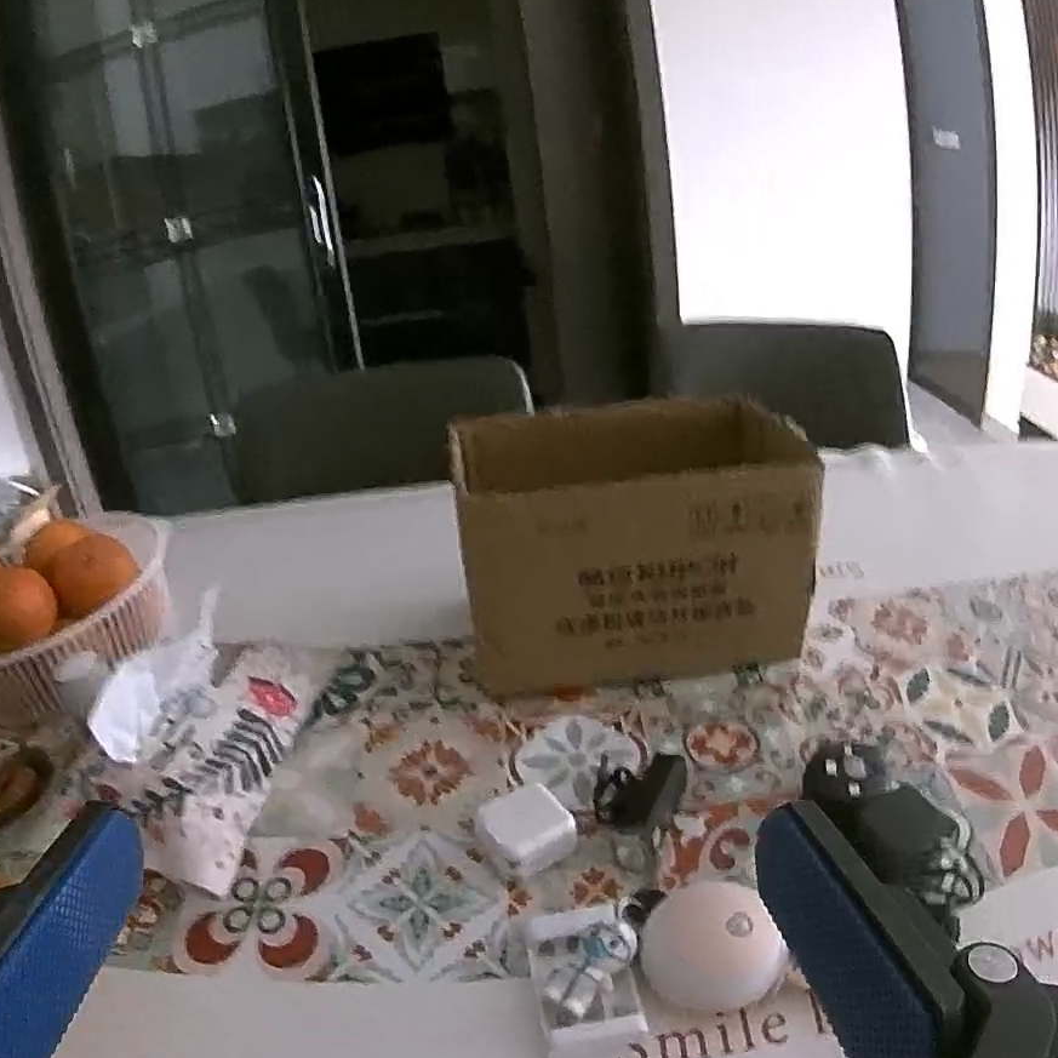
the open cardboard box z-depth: 44 cm
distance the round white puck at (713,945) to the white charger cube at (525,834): 12 cm
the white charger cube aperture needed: 5 cm
